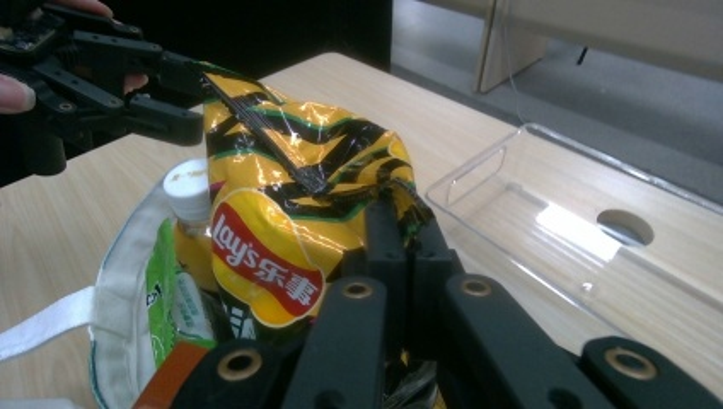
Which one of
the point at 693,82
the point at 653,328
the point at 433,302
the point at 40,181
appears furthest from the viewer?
the point at 693,82

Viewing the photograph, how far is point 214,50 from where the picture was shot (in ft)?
4.224

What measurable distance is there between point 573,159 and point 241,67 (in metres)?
1.270

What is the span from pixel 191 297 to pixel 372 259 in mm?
140

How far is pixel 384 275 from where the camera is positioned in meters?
0.081

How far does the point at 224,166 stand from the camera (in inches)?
5.58

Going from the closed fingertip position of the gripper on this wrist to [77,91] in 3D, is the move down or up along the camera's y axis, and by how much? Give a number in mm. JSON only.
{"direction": "up", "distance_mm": 70}

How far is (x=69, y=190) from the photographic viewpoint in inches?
17.20

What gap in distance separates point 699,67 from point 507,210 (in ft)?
4.185

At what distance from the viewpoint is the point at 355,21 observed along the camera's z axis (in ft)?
4.787

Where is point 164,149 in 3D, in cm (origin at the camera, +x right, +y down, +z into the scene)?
(-26.0, -7.4, 48.9)

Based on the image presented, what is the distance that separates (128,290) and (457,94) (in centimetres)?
174.8

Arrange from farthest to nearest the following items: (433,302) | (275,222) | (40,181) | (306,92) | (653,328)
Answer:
(306,92)
(40,181)
(653,328)
(275,222)
(433,302)

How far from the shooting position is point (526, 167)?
43.3 centimetres

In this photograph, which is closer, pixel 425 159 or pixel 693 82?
pixel 425 159

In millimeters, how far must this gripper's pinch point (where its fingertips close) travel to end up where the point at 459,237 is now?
267

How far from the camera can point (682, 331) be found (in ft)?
0.948

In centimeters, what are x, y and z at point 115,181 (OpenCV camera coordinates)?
(-29.8, -2.9, 44.6)

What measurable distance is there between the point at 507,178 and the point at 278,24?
1265mm

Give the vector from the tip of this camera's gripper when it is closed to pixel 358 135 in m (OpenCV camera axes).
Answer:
(-0.010, -0.037, 0.047)

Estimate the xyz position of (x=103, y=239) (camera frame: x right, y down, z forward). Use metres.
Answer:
(-0.267, 0.035, 0.381)

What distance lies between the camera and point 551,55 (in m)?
2.032

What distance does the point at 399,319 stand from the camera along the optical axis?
8.1cm

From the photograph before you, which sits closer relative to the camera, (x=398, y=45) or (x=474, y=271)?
(x=474, y=271)

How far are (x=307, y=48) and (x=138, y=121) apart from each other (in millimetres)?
1440

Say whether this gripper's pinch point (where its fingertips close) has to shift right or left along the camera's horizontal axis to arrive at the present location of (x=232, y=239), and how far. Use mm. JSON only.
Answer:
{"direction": "left", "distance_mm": 53}

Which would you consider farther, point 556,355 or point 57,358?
point 57,358
